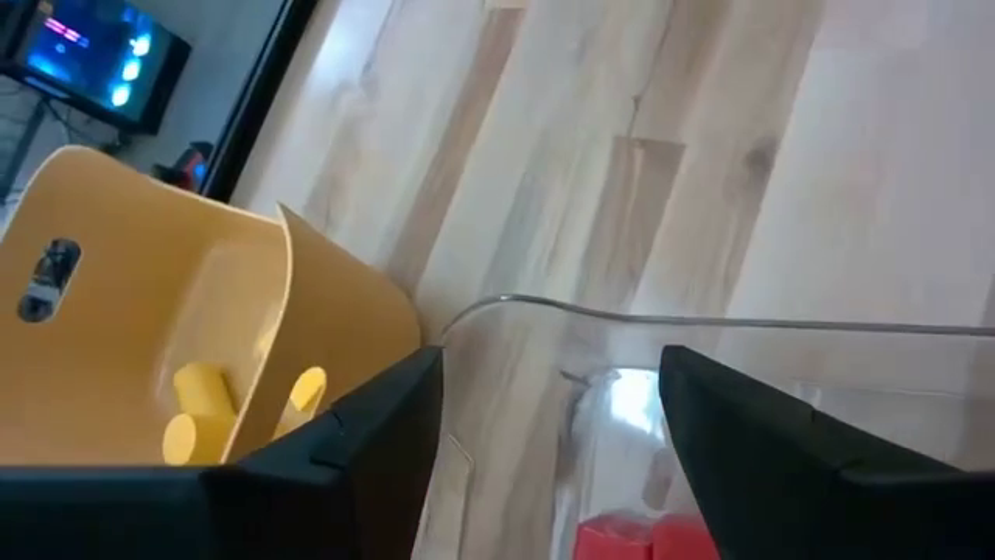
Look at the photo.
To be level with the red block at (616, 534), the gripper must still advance 2.9 in.
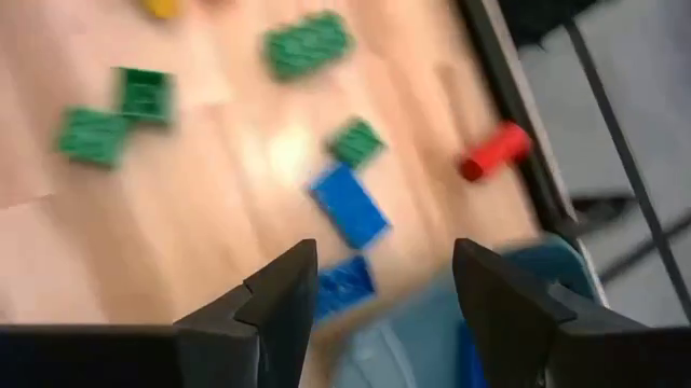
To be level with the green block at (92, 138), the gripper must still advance 4.7 in.
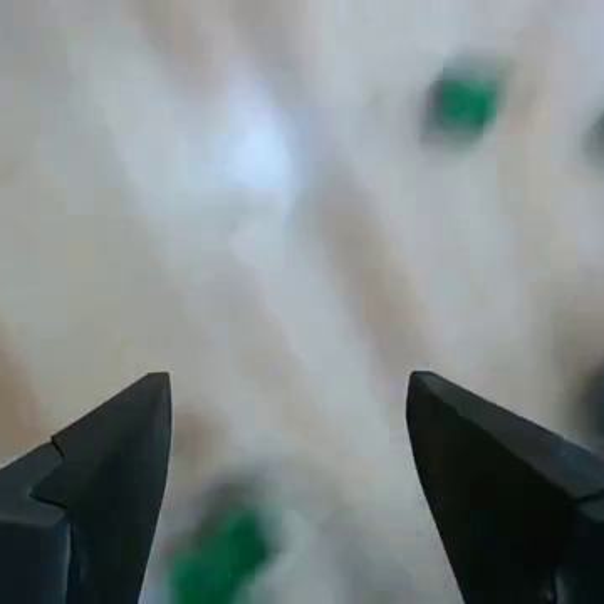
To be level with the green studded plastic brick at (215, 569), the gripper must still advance 5.5 in.
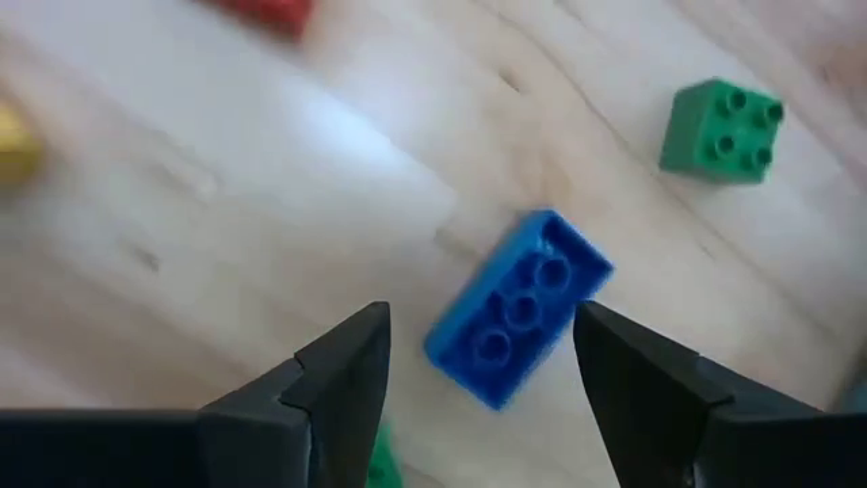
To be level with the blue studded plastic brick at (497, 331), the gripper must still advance 1.4 in.
